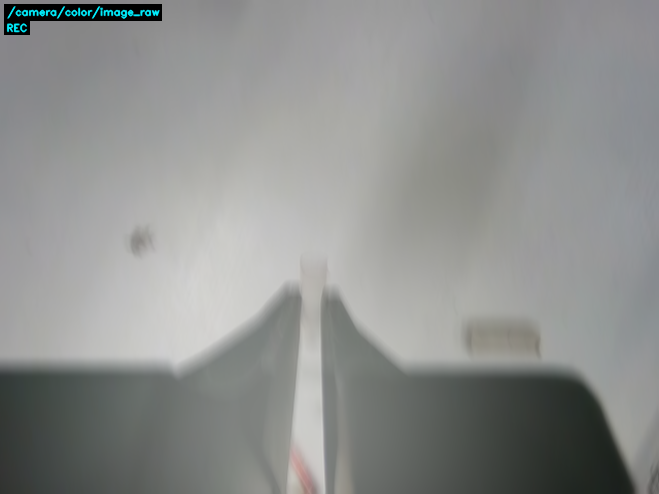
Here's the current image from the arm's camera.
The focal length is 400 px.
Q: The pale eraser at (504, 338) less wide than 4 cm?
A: yes
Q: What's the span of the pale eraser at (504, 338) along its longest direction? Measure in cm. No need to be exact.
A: Best guess, 6 cm.
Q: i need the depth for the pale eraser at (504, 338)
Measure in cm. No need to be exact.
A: The depth is 31 cm.
